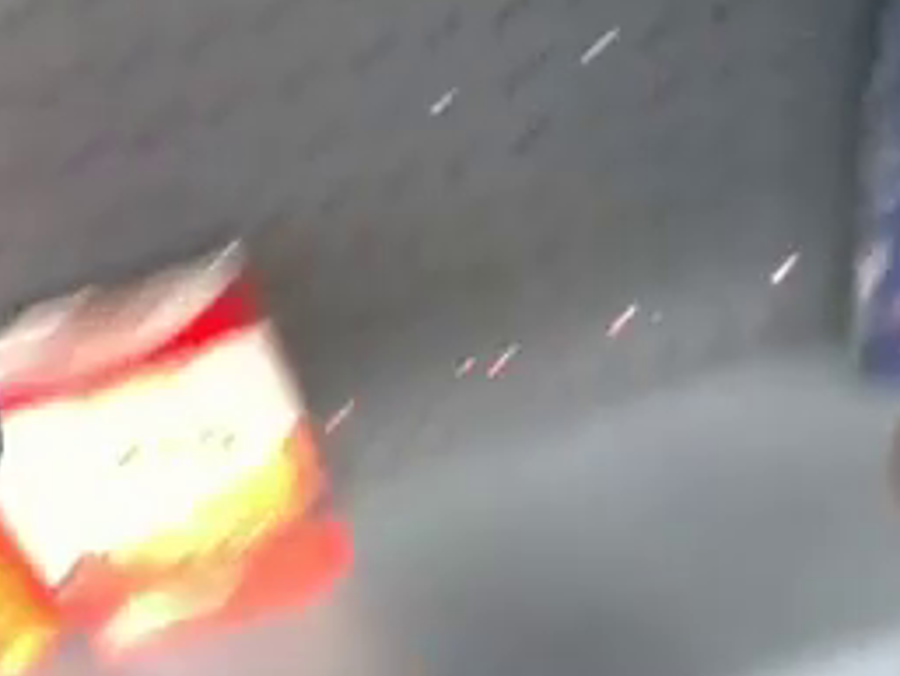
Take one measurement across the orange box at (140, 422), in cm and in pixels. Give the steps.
Actual span ≈ 13.5 cm
Edge pixels: (100, 289), (201, 621)
Span in pixels = √((201 − 100)² + (621 − 289)²) = 347 px
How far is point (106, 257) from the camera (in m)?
0.40
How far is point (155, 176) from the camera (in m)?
0.39
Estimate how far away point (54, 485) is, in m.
0.40
